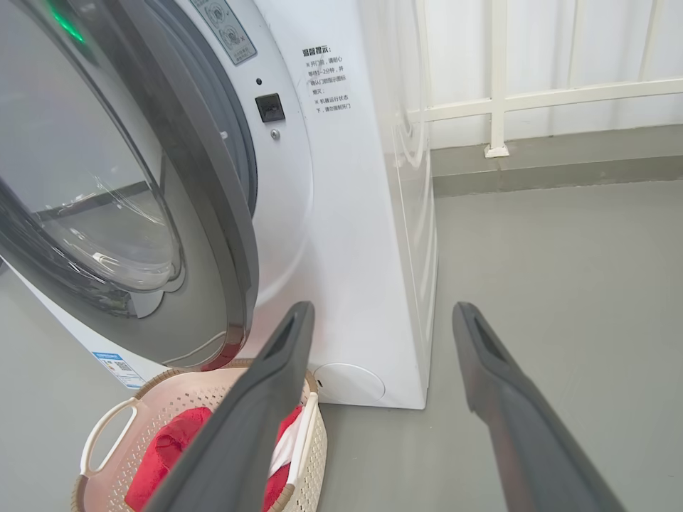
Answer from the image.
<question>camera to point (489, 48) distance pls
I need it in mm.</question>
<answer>817 mm.</answer>
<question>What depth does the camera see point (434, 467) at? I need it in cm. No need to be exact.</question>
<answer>43 cm.</answer>
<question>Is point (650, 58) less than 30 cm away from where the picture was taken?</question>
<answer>No.</answer>
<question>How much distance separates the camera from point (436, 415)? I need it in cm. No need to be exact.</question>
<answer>48 cm.</answer>
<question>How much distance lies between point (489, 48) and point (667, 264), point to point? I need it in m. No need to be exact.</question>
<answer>0.62 m.</answer>
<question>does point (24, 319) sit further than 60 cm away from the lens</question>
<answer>Yes.</answer>
